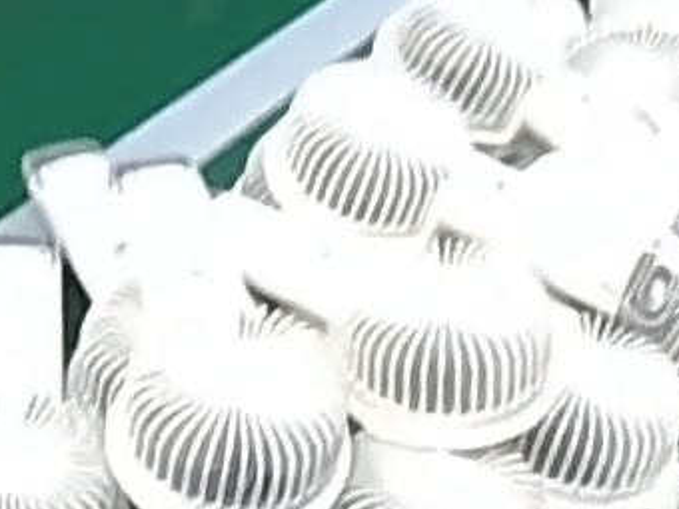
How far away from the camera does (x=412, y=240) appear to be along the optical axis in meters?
0.60

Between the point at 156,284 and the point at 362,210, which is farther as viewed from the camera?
the point at 362,210

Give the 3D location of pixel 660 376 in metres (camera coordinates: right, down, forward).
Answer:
(0.129, 0.050, 0.587)

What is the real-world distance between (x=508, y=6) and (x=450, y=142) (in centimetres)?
12.1

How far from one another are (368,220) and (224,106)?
0.17 m

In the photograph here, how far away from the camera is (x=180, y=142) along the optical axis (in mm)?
722

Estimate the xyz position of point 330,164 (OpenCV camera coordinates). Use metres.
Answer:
(-0.004, -0.038, 0.594)

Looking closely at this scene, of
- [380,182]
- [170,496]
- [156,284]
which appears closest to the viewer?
[170,496]

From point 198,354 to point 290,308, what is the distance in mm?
67

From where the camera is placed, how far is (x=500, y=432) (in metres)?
0.54

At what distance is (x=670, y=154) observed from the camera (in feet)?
2.22

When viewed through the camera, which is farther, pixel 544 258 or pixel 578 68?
pixel 578 68

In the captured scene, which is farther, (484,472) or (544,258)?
(544,258)

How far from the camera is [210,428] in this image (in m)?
0.49

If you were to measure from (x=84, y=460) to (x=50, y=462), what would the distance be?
13mm

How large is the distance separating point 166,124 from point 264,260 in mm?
182

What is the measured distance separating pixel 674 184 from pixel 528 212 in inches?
3.57

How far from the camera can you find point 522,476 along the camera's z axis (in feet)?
1.77

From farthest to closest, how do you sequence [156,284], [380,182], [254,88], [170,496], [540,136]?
[254,88] → [540,136] → [380,182] → [156,284] → [170,496]

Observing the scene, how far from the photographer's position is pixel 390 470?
0.53 m

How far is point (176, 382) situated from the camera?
50.7 centimetres

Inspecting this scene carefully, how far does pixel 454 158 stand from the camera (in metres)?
0.60

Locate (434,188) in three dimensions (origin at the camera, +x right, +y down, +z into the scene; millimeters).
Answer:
(40, -28, 601)
